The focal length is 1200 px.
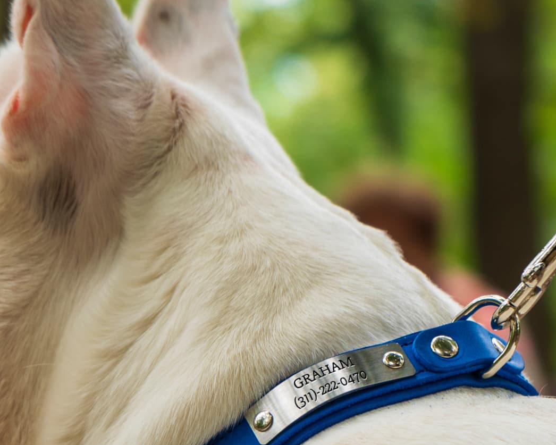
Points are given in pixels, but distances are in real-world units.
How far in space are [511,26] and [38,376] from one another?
27.9 feet

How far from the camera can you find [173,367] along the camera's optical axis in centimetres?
183

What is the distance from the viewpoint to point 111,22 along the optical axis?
190 cm

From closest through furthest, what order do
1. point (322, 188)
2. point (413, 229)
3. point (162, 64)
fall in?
point (162, 64) → point (413, 229) → point (322, 188)

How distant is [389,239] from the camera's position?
2.08m

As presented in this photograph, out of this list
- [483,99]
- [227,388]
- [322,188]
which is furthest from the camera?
[322,188]

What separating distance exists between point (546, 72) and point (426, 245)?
41.6 feet

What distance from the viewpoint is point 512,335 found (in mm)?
1829

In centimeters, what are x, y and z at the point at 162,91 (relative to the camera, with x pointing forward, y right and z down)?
(201, -19, -22)

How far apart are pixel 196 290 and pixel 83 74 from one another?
0.40 metres

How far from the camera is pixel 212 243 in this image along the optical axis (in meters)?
1.90

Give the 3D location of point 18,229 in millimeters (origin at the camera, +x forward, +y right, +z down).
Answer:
(2009, -442, 12)

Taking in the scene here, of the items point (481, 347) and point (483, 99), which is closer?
point (481, 347)

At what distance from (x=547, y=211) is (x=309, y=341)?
17.2 m

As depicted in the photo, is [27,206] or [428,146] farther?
[428,146]

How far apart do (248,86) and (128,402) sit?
88 cm

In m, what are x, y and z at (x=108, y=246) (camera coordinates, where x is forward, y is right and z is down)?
(2.01, -0.29, 0.04)

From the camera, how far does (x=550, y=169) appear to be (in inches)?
766

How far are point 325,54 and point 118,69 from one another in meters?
18.8

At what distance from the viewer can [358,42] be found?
20.1 m

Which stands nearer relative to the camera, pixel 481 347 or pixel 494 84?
pixel 481 347

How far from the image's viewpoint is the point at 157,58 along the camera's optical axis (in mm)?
2645

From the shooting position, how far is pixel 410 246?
237 inches
